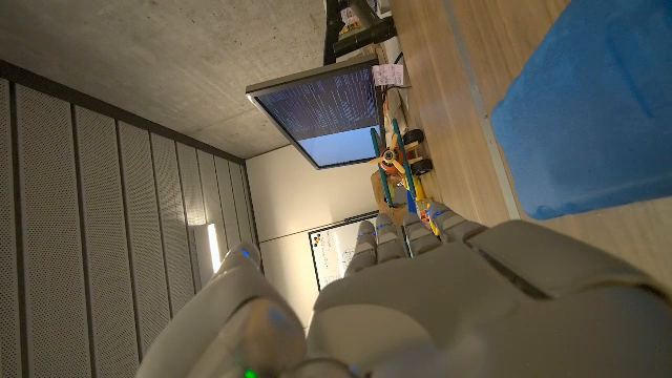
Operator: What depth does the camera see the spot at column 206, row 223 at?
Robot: 188.4 centimeters.
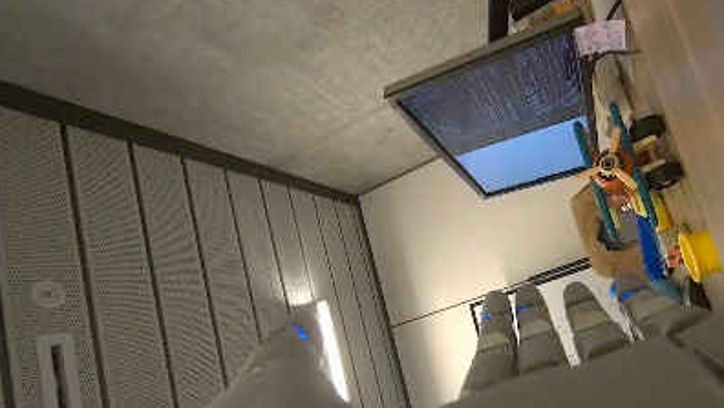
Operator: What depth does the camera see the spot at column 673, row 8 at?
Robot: 39.6 centimeters.
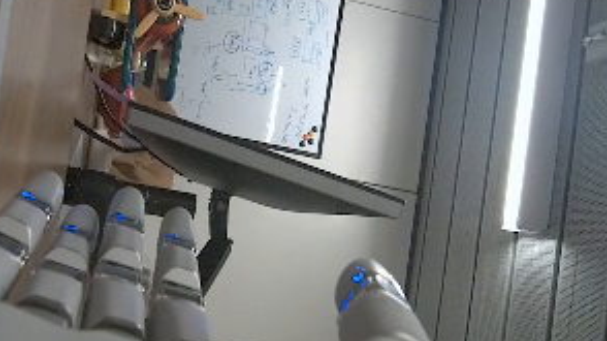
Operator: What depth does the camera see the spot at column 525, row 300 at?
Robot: 188.8 centimeters.
